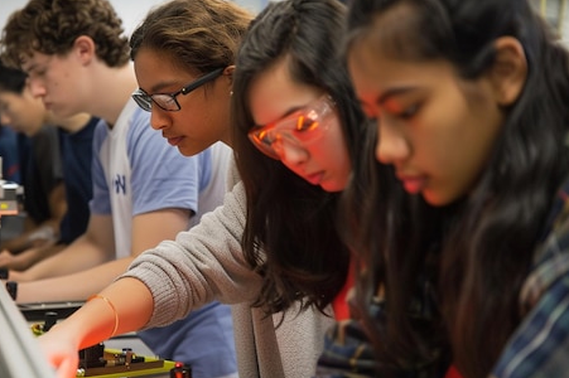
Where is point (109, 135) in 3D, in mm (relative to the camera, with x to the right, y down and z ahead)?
(-481, -147, 2733)

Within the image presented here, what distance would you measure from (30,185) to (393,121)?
3.45 meters

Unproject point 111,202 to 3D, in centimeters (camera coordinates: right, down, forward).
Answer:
(-48, 4, 279)

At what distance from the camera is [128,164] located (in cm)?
257

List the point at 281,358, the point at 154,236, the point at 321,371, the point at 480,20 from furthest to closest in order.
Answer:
the point at 154,236 > the point at 281,358 > the point at 321,371 > the point at 480,20

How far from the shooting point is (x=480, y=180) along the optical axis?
1054mm

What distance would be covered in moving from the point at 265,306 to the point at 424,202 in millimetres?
590

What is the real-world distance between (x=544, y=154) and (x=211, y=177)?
1530 mm

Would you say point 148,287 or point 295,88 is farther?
point 148,287

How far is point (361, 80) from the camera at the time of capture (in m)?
1.05

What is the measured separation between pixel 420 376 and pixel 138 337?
1.46 metres

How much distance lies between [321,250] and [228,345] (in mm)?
973

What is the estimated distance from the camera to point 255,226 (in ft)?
5.03

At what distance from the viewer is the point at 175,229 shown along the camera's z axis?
2.37 m

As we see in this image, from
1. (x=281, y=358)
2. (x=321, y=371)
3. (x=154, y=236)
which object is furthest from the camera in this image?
(x=154, y=236)

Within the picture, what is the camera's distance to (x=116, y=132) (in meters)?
2.67

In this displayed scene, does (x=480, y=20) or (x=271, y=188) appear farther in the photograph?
(x=271, y=188)

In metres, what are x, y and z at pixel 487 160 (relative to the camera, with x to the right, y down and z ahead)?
(0.21, -0.03, 1.05)

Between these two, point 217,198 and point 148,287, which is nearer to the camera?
point 148,287

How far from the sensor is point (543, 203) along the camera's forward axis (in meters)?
1.02

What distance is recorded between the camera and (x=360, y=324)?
3.99 feet

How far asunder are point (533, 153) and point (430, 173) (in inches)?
4.1

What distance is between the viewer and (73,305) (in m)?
2.37
